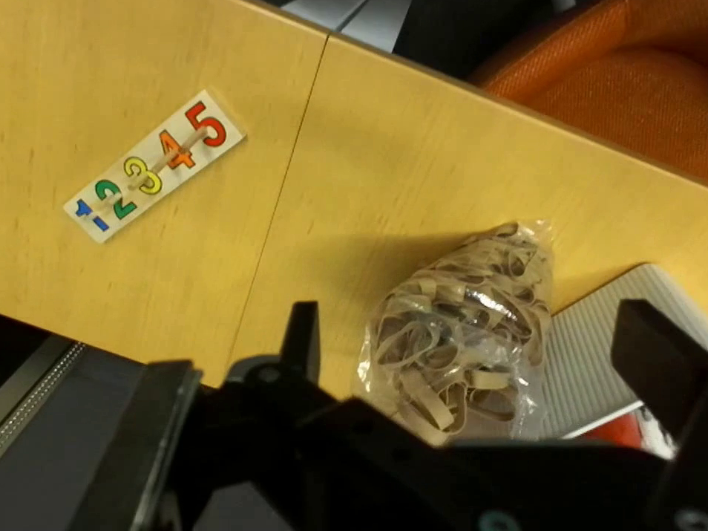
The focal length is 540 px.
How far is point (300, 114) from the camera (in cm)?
48.8
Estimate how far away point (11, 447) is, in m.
0.602
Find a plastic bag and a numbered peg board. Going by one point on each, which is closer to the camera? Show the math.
Plastic bag: pixel (453, 340), depth: about 40.0 cm
Numbered peg board: pixel (101, 220), depth: about 56.3 cm
Comparison: 40.0 < 56.3
Answer: plastic bag
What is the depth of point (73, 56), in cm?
48.5
